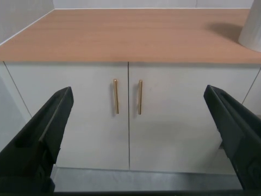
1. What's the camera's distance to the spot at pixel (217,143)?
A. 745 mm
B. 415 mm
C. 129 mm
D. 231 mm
A
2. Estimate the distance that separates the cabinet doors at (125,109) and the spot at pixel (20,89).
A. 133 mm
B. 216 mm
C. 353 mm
C
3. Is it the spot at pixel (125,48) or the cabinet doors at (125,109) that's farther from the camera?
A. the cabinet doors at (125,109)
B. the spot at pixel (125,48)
A
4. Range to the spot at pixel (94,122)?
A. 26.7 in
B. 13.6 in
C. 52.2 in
A
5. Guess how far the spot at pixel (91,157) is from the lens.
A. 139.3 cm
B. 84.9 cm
B
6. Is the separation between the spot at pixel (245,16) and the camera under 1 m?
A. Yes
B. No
A
